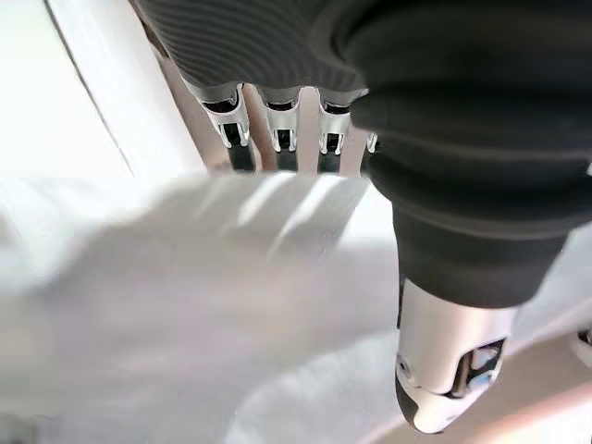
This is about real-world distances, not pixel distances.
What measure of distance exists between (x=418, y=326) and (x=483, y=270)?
2.4 centimetres

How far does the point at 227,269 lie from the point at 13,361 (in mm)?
106

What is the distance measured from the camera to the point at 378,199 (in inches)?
5.48

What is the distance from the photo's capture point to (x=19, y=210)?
0.449ft

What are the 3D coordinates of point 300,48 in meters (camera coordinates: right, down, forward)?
(0.000, -0.047, 0.072)

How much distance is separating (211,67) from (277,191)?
61 millimetres

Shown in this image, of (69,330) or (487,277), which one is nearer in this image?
(487,277)

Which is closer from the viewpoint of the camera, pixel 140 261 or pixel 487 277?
pixel 487 277

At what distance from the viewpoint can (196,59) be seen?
86 mm

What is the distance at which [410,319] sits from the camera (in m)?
0.081

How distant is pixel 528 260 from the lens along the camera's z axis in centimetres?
6.0

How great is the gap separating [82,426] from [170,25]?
182 mm

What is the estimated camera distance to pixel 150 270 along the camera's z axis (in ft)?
0.474

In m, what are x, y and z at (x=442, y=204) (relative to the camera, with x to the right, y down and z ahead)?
(0.027, -0.007, 0.057)

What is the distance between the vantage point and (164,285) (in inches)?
5.70

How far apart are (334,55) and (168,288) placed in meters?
0.126

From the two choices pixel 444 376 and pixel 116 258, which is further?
pixel 116 258

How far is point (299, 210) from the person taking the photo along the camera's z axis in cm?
14.2

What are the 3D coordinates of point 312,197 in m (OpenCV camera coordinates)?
(0.005, -0.020, 0.140)

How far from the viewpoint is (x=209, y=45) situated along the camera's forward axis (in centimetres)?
7.7
